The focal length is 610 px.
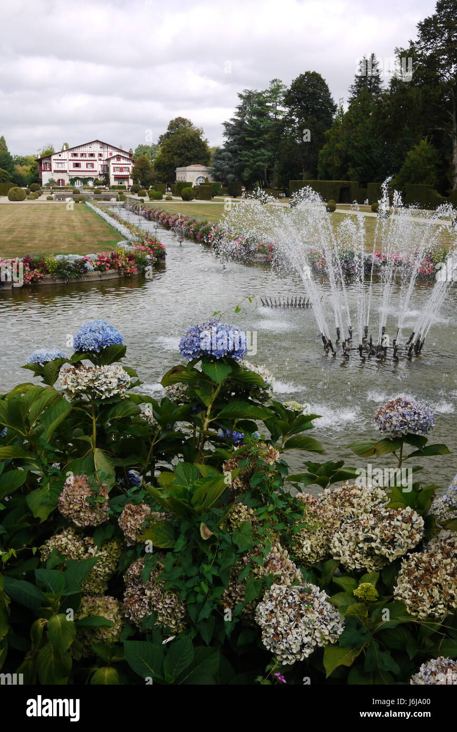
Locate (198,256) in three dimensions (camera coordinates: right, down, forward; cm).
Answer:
(-103, -372, 2084)

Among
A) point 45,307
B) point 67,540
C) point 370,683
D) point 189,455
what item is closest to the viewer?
point 370,683

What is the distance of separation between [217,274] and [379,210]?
2215cm

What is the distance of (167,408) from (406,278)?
1513 cm

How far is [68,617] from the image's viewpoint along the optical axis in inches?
75.2

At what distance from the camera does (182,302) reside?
12750 mm

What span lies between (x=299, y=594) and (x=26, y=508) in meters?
1.09

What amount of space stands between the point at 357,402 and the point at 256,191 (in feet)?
183

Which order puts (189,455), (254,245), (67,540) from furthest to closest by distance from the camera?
(254,245) → (189,455) → (67,540)

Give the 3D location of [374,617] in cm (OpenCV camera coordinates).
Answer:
(44, 77, 186)

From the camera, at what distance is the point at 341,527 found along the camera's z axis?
7.29ft

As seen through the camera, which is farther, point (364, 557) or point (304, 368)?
point (304, 368)

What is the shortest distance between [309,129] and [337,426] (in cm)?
5796

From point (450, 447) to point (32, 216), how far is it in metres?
33.4

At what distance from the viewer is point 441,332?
10.5 metres

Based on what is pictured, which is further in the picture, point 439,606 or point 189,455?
point 189,455

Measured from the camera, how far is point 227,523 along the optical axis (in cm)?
209

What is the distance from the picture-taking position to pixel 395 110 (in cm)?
4081

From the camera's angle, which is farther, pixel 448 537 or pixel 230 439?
pixel 230 439

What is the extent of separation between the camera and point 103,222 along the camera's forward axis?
31266mm

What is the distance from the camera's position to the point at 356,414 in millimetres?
6586

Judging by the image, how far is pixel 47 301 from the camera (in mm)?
12969

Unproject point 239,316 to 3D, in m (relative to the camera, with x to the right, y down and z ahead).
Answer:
(0.21, -0.92, 11.48)
